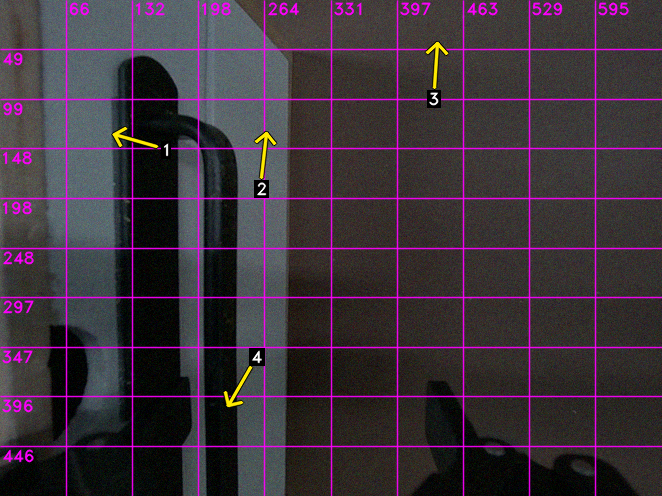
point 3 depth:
10.6 inches
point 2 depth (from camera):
10.1 inches
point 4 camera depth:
5.5 inches
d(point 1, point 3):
8.8 inches
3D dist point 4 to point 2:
6.8 inches
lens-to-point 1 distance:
5.2 inches
